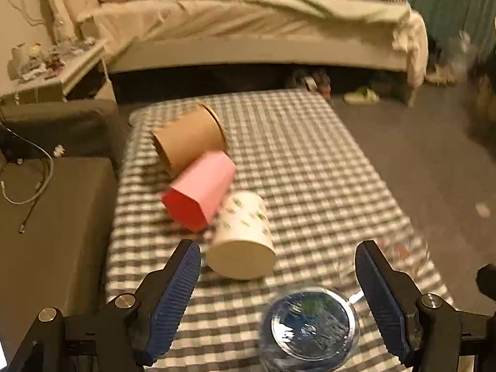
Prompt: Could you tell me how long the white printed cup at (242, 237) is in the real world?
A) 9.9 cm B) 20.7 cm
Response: A

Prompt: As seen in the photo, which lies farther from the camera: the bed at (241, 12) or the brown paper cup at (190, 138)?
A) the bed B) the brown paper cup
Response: A

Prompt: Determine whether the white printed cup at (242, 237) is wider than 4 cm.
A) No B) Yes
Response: B

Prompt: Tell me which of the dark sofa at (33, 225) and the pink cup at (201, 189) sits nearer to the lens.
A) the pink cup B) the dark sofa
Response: A

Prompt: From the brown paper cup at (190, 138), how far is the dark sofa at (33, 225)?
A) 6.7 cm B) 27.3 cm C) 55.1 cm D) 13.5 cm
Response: C

